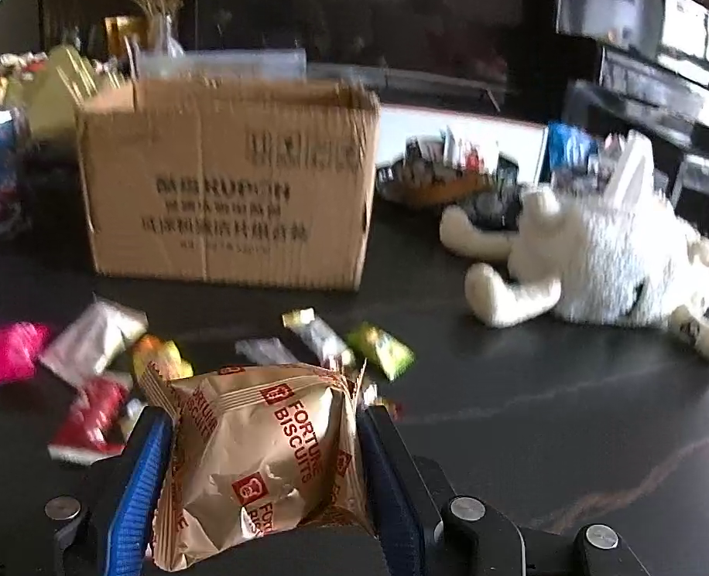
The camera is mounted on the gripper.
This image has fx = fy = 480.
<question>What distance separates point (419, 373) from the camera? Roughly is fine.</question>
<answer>Roughly 33cm.</answer>
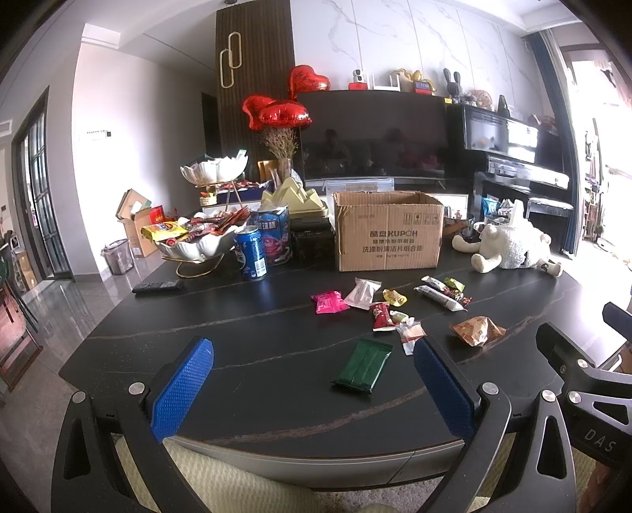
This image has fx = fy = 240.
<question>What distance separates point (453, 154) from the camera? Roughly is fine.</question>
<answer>Roughly 160cm.</answer>
